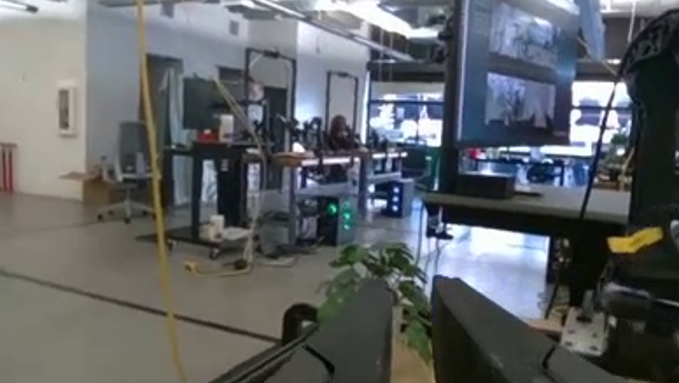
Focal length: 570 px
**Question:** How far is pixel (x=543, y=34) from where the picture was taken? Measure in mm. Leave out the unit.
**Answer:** 1449

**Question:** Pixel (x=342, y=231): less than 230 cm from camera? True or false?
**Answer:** False

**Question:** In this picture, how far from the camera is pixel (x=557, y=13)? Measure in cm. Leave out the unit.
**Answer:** 149.4

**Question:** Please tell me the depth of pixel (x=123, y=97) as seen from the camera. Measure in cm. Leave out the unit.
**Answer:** 580.6

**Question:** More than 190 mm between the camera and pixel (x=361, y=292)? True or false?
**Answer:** False

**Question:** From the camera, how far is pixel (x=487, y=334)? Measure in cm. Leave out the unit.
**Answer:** 7.9

